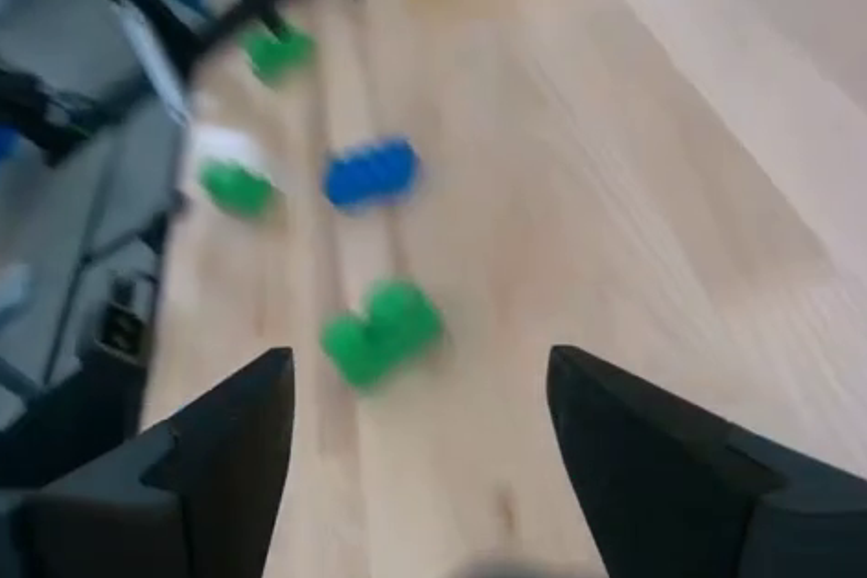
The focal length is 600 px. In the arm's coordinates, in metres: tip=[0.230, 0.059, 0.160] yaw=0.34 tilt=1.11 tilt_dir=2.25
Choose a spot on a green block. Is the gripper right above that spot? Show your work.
Green block: pixel (238, 190)
Going straight down, the gripper lands at: (644, 547)
Error right in the picture ≈ -0.226 m
Error up in the picture ≈ 0.282 m
Picture right, in the arm's axes = (cos(yaw), sin(yaw)) = (cos(0.34), sin(0.34)) = (0.943, 0.333)
Picture up, in the arm's axes = (-sin(yaw), cos(yaw)) = (-0.333, 0.943)
Move = error right × picture right + error up × picture up = -0.226 × (0.943, 0.333) + 0.282 × (-0.333, 0.943) = (-0.307, 0.191) m
Goal = tip + move = (0.230, 0.059) + (-0.307, 0.191) = (-0.077, 0.250) m
Length of the move = √((-0.307)² + 0.191²) = 0.362 m
Lined up (within 0.02 m)? 0.362 ≥ 0.02, so no
